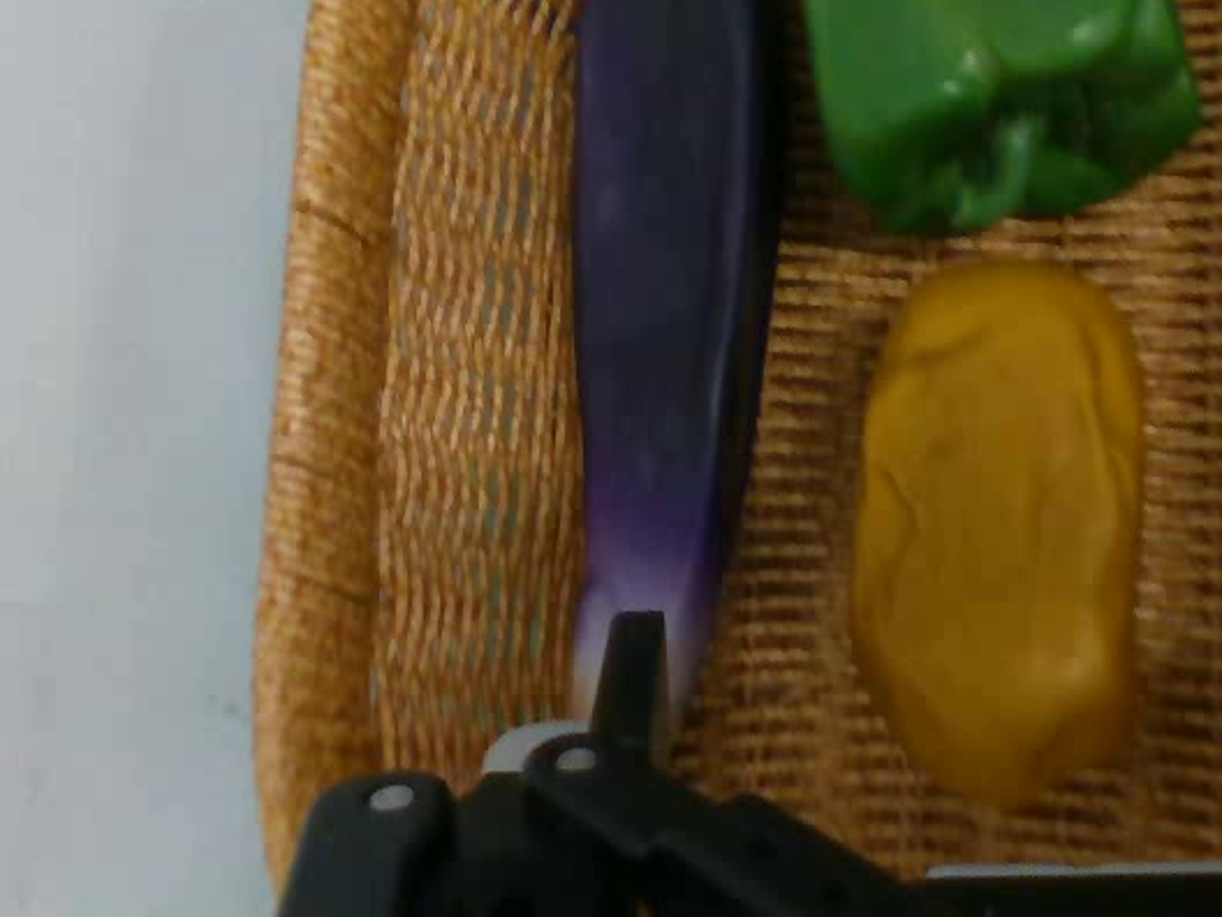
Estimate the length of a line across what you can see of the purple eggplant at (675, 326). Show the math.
True span ≈ 3.6 cm
Edge pixels: (577, 326), (767, 326)
Apparent span = 767 − 577 = 190 px
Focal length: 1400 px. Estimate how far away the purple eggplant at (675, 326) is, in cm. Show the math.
Distance from the camera = focal length × true span ÷ apparent span = 1400 × 3.6 ÷ 190 = 26.5 cm
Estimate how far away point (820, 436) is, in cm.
28.6
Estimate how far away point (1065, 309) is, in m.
0.23
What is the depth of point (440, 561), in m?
0.27
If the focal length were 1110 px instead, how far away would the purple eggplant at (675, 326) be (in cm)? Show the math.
Distance from the camera = focal length × true span ÷ apparent span = 1110 × 3.6 ÷ 190 = 21.0 cm
